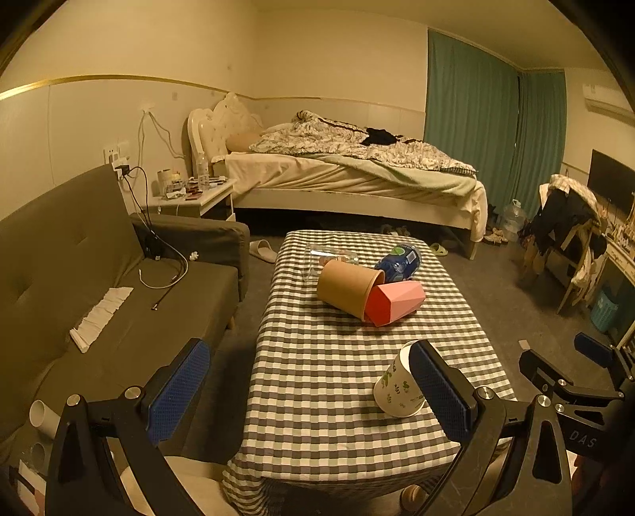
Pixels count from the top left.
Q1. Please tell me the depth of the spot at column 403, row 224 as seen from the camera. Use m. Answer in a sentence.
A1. The spot at column 403, row 224 sits about 1.7 m away.

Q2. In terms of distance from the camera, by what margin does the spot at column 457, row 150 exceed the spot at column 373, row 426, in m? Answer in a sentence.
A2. Depth difference is 2.2 m.

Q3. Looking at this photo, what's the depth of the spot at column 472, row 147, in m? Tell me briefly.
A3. Approximately 2.4 m.

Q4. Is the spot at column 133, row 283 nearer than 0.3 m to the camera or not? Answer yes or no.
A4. no

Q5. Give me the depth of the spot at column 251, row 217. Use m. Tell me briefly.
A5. 1.8 m, roughly.

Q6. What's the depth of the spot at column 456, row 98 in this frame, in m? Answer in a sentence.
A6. I'd say 2.1 m.

